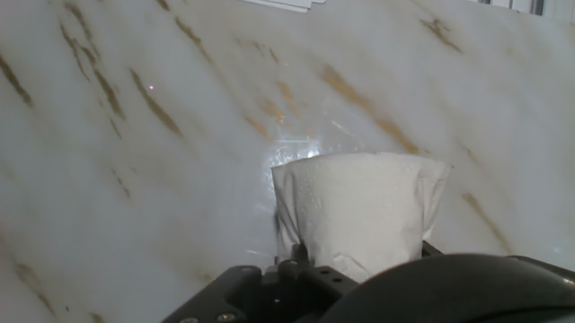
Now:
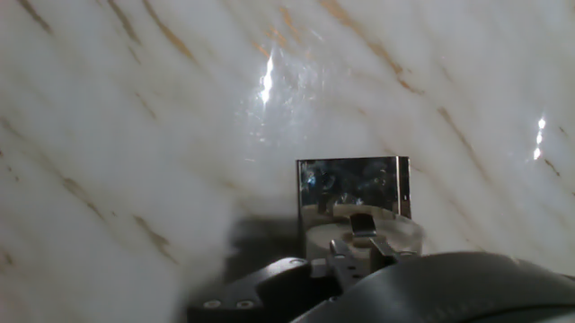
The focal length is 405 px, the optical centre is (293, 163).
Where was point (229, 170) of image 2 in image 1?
[210, 262]
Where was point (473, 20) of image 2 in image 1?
[496, 96]
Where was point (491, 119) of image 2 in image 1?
[530, 209]
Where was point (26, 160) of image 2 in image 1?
out of view
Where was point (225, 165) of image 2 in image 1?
[206, 256]
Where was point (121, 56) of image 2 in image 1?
[102, 131]
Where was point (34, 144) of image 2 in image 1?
out of view
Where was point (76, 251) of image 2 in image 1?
out of view
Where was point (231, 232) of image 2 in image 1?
out of view
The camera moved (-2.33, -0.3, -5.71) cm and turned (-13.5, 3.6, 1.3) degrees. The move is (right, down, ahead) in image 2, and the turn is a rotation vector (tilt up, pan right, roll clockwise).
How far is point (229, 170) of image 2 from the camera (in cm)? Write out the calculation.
In image 1: (210, 262)
Lens distortion: small
With the camera's turn undone = (210, 262) rotated by (13.5, -3.6, -1.3) degrees = (187, 167)
Disparity in x = 187 - 229 = -42 px
Pixels from centre = 187 - 293 = -106 px
Depth = (focal length × move right - pixels from centre × move ahead) / disparity = (405 × (-2.33) - (-106) × (-5.71)) / (-42) = (-943.65 - 605.26) / (-42) = -1548.91 / (-42) = 36.9 cm
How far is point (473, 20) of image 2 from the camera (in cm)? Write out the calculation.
In image 1: (496, 96)
Lens distortion: small
With the camera's turn undone = (496, 96) rotated by (13.5, -3.6, -1.3) degrees = (475, -9)
Disparity in y = -9 - 20 = -29 px
Pixels from centre = -9 - 163 = -172 px
Depth = (focal length × move down - pixels from centre × move ahead) / disparity = (405 × (-0.3) - (-172) × (-5.71)) / (-29) = (-121.5 - 982.12) / (-29) = -1103.62 / (-29) = 38.1 cm
